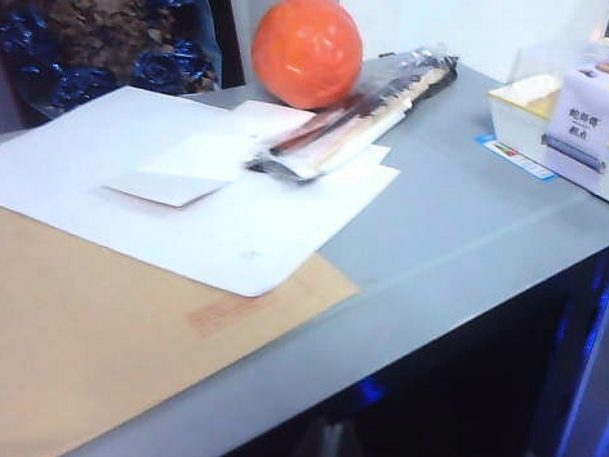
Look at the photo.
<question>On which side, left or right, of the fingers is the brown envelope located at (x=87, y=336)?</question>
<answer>left</answer>
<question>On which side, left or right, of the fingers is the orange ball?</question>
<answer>left</answer>
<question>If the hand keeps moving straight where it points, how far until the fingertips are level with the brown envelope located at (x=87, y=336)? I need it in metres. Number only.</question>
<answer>0.109</answer>
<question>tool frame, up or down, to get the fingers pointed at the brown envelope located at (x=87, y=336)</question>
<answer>down</answer>
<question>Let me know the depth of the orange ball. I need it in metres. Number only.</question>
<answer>0.370</answer>
